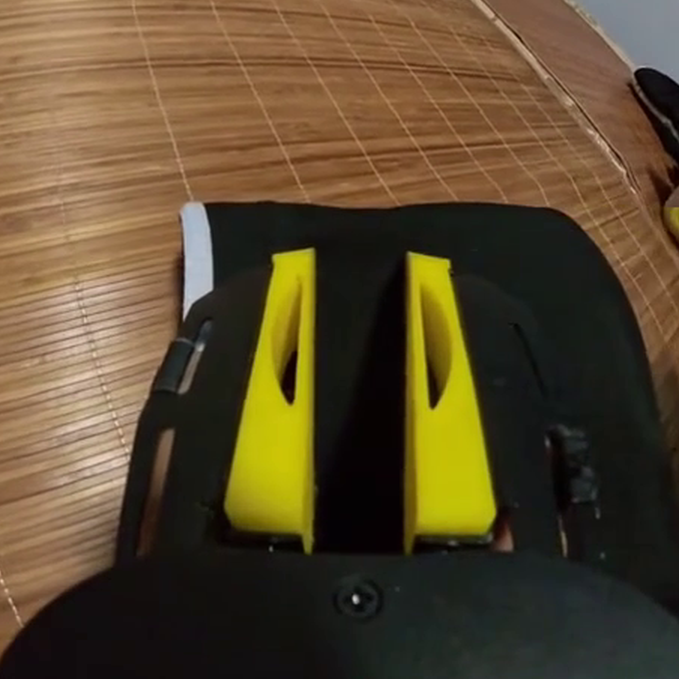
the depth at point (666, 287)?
44.3 cm
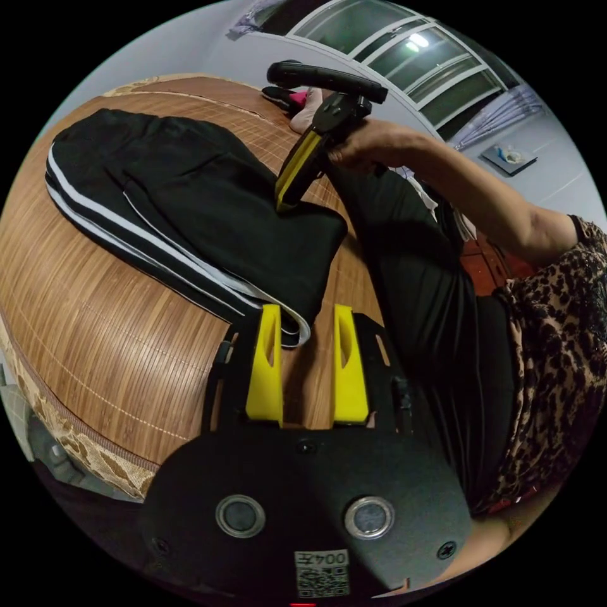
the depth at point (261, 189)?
25.2 cm
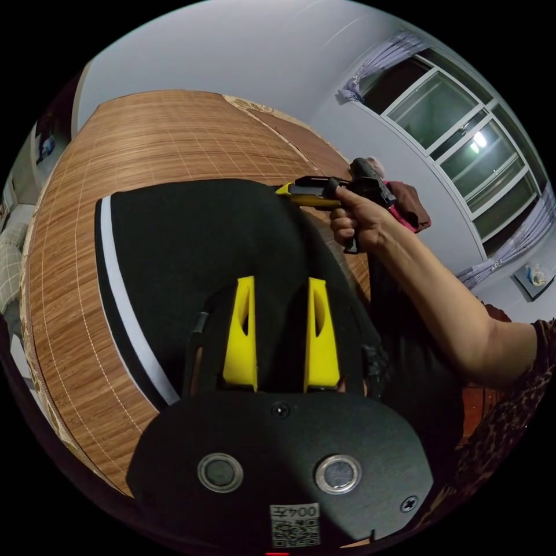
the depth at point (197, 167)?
27.8 cm
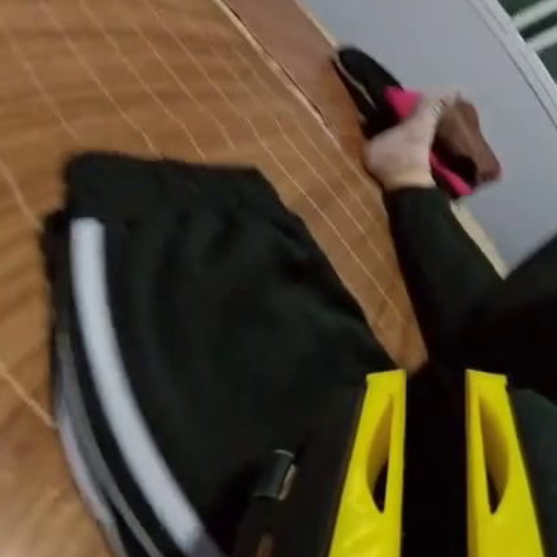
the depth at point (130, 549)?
15.8 cm
